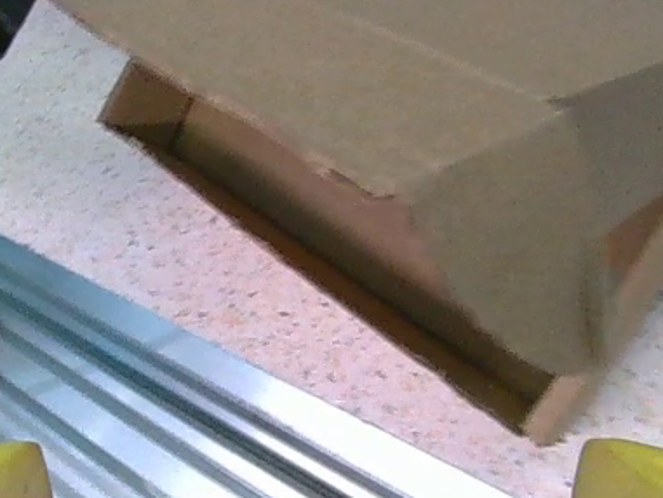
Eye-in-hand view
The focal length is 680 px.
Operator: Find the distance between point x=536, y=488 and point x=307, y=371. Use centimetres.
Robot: 11.8
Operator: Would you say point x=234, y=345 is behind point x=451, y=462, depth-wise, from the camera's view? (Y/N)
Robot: Y
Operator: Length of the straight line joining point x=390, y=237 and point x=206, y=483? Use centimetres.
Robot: 16.1
